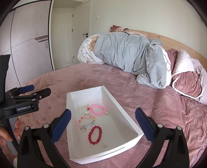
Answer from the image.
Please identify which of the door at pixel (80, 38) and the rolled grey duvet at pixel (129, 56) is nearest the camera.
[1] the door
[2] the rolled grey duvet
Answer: 2
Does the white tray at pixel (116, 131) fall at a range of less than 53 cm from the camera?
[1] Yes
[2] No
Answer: 1
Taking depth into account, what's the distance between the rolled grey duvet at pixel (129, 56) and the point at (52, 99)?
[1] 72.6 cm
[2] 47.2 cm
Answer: 1
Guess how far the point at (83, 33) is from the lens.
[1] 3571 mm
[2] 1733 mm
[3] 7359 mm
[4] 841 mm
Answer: 2
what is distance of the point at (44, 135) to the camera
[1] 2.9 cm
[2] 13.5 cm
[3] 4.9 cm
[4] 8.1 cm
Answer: 3
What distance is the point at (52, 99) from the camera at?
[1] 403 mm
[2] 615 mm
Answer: 1
